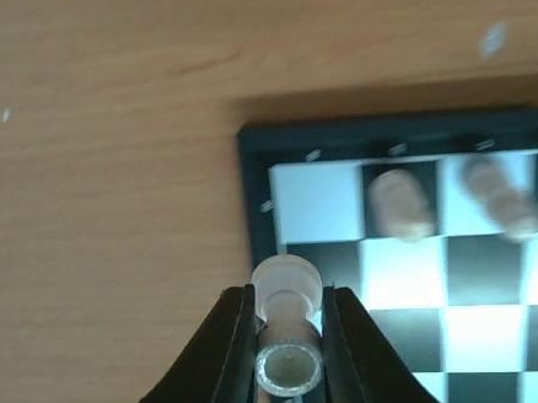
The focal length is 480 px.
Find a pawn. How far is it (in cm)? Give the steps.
Pixel: (514, 211)
Endpoints: (486, 215), (515, 188)
Span in the image = √((515 − 486)² + (215 − 188)²) = 40 px
Real span ≈ 1.3 cm
Depth = focal length × real span / span in the image = 480 × 1.3 / 40 = 15.6 cm
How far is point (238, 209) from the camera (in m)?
0.21
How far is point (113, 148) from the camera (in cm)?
20.8
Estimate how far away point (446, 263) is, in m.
0.19
